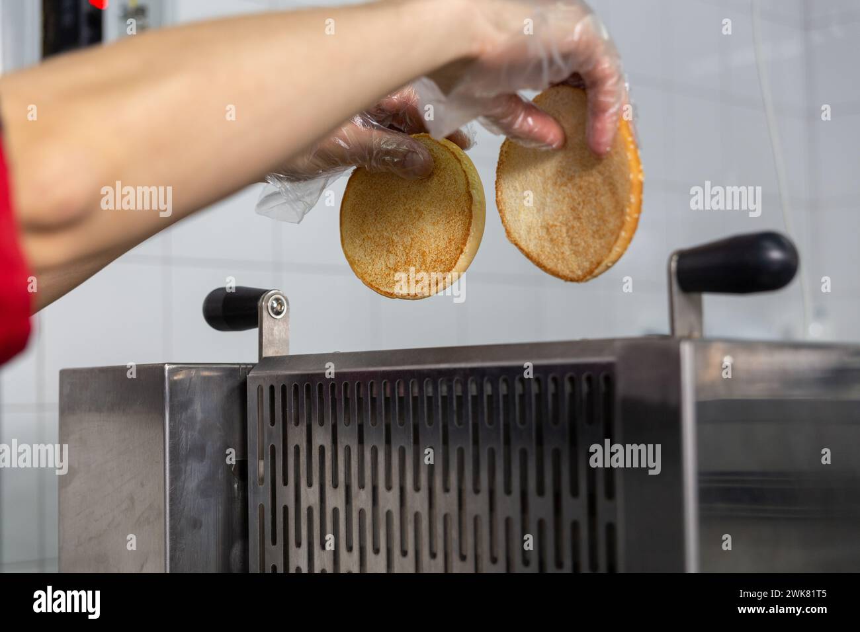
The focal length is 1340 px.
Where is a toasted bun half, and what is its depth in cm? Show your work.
Position in the image: (571, 194)
Edges: (566, 85), (575, 279)
Size in pixels = sqrt((575 - 566)^2 + (279 - 85)^2) = 194 px
Real size ≈ 11.7 cm
Depth = focal length * real size / size in pixels = 1340 * 11.7 / 194 = 80.8 cm
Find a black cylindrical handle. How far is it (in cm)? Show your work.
Position in the image: (739, 264)
Edges: (676, 272), (798, 257)
Size in pixels = sqrt((798 - 676)^2 + (272 - 257)^2) = 123 px
Real size ≈ 6.2 cm
Depth = focal length * real size / size in pixels = 1340 * 6.2 / 123 = 67.5 cm
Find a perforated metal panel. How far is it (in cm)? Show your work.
Position in the image: (432, 471)
Edges: (251, 473), (612, 471)
Size in pixels = sqrt((612 - 251)^2 + (473 - 471)^2) = 361 px
Real size ≈ 20.6 cm
Depth = focal length * real size / size in pixels = 1340 * 20.6 / 361 = 76.5 cm
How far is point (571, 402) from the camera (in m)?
0.71
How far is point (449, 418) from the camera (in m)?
0.76
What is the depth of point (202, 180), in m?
0.59
